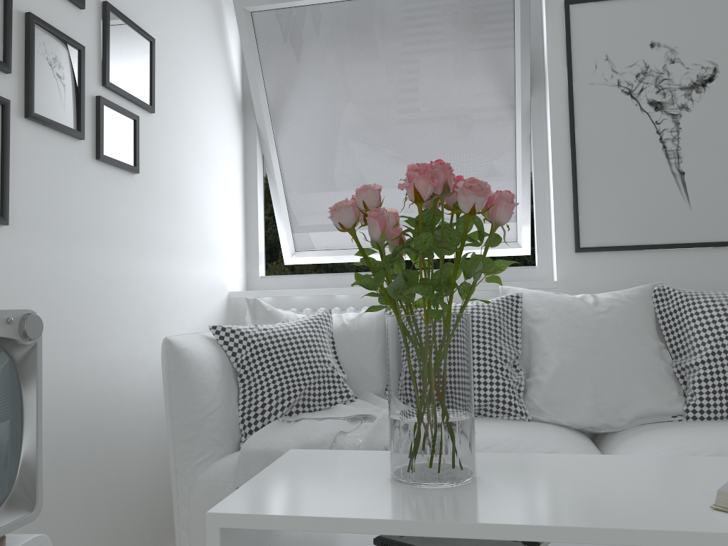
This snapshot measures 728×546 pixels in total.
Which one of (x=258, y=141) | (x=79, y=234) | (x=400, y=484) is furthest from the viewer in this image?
(x=258, y=141)

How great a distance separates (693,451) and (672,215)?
121 cm

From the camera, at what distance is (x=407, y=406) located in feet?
3.74

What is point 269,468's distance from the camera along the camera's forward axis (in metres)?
1.29

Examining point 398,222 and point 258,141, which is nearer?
point 398,222

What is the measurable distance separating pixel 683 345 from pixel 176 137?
1.95 meters

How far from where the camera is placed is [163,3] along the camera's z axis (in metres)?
2.34

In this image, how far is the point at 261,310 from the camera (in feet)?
7.51

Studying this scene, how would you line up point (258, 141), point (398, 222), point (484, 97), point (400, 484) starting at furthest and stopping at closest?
point (258, 141) > point (484, 97) > point (398, 222) > point (400, 484)

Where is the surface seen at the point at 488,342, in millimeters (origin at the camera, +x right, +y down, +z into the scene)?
(429, 238, 2166)

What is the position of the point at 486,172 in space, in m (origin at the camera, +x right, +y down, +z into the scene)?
(0.59, -0.49, 3.04)

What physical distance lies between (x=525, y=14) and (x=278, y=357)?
5.85ft

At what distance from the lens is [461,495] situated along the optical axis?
3.52 ft

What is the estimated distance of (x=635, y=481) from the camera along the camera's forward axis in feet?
3.70

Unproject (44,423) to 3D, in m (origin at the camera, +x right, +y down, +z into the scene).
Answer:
(-0.83, 0.39, 1.63)

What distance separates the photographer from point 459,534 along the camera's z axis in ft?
3.09

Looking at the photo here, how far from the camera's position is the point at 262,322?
227cm

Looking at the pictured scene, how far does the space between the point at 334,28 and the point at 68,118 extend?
145 centimetres

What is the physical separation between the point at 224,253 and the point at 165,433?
866 mm

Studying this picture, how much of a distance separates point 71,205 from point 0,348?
0.85 m

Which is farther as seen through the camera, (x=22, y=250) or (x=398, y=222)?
(x=22, y=250)

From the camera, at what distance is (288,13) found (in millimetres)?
2845

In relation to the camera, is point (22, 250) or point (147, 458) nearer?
point (22, 250)
